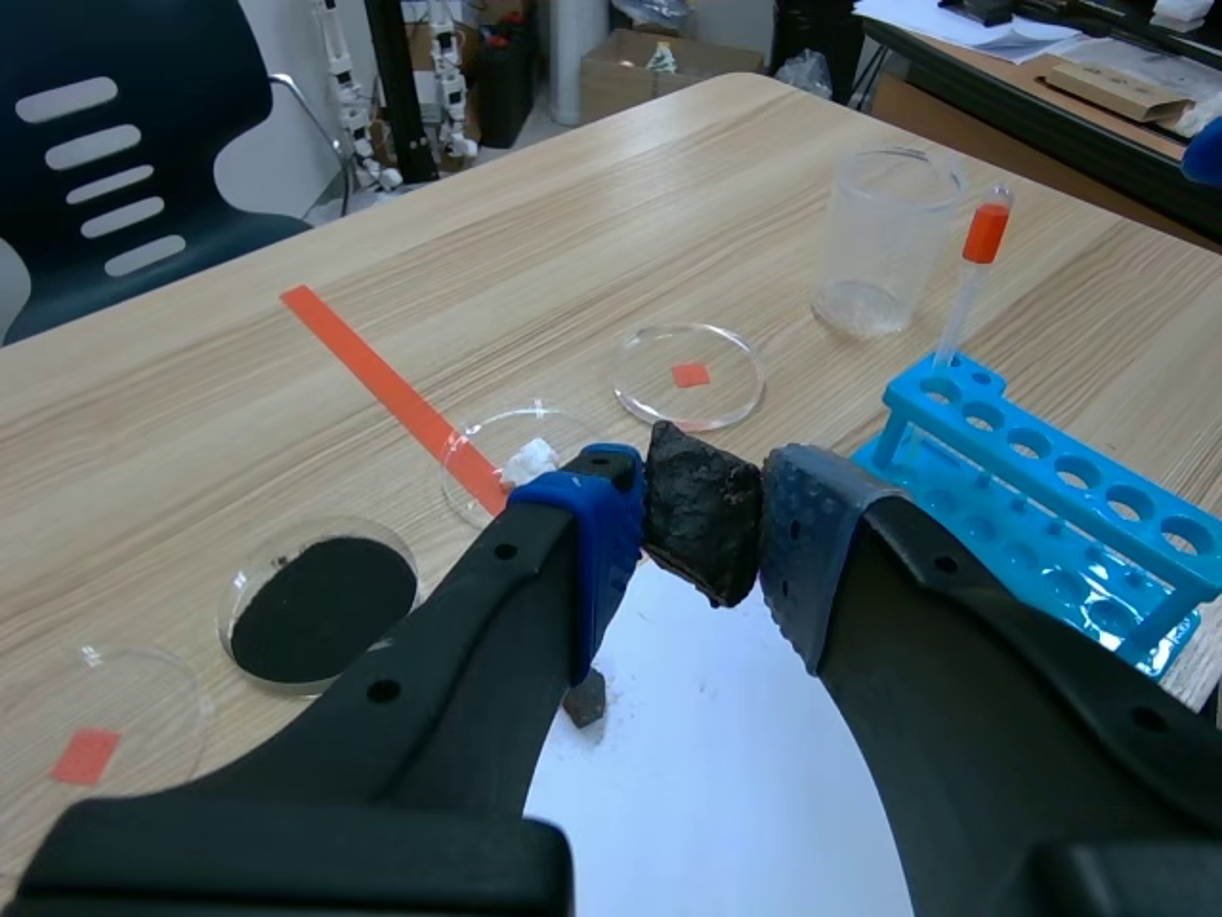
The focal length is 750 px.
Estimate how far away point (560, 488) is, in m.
0.119
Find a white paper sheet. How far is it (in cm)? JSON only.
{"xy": [718, 797], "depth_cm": 28.9}
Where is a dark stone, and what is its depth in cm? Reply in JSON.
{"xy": [701, 491], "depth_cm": 14.5}
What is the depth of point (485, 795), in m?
0.088
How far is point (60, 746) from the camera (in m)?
0.298
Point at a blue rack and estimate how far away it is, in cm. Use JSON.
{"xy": [1156, 564], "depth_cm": 29.3}
